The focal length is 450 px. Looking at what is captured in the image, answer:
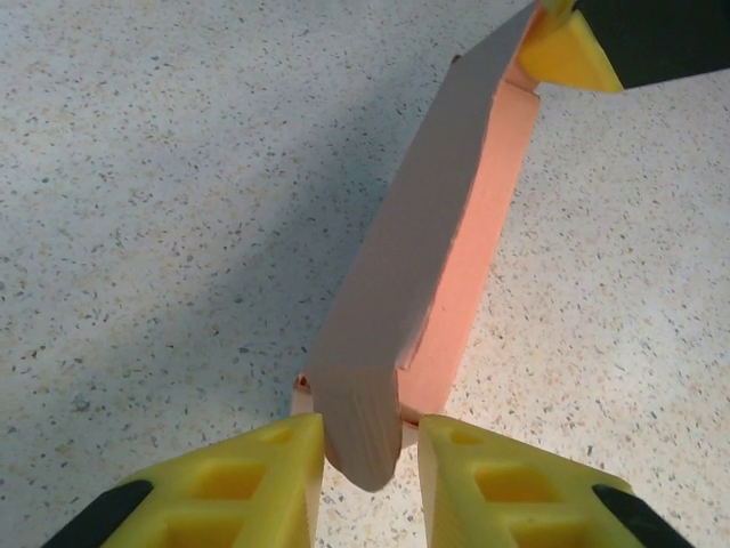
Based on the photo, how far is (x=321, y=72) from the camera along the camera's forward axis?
31.3 centimetres

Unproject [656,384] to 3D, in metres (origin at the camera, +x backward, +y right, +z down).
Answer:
(-0.252, 0.167, 0.063)

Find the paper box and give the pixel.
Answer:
(456, 228)

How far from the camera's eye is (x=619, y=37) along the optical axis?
14.2 cm

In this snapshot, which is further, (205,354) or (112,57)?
(112,57)

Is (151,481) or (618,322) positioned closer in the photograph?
(151,481)

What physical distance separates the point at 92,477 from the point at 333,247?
6.09 inches

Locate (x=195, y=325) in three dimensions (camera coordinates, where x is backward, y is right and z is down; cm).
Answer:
(-21.8, -8.3, 2.6)

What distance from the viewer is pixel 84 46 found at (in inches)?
11.10

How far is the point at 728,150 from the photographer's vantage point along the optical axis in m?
0.36

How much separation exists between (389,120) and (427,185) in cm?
17.4

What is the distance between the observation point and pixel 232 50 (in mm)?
306

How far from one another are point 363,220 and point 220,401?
12.7 cm

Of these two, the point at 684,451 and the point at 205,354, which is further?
the point at 684,451

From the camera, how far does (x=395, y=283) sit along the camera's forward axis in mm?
127

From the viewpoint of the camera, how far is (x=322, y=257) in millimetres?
249

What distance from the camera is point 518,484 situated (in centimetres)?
7.1

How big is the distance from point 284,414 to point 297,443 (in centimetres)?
14.1
